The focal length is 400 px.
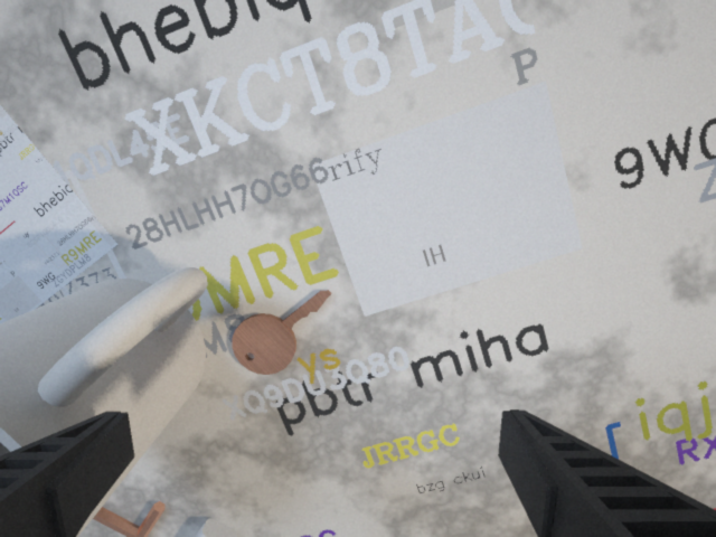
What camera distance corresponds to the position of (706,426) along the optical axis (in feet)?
0.594

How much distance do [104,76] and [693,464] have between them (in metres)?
0.300

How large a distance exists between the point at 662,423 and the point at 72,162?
275 mm

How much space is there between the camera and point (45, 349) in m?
0.113

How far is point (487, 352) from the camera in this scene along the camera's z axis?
176mm

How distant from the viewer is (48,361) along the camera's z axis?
0.362ft

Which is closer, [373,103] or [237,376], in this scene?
[373,103]

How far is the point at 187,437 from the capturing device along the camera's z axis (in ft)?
0.627

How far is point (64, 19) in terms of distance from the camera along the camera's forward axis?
14.9 cm

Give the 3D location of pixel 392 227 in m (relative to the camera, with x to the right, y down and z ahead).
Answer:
(0.014, -0.017, 0.164)

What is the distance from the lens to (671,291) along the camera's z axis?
16.7cm

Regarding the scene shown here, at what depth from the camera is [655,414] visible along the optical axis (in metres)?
0.180

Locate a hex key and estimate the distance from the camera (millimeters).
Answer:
(129, 526), 201 millimeters

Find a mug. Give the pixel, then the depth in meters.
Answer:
(125, 385), 0.126 meters

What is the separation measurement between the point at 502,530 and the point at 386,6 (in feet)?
0.776

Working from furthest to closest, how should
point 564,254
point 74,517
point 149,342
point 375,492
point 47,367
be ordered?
point 375,492 → point 564,254 → point 149,342 → point 47,367 → point 74,517

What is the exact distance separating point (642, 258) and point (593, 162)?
0.045 m

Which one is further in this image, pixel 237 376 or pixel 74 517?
pixel 237 376

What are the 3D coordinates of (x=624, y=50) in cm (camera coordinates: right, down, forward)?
(9.6, -7.8, 14.6)
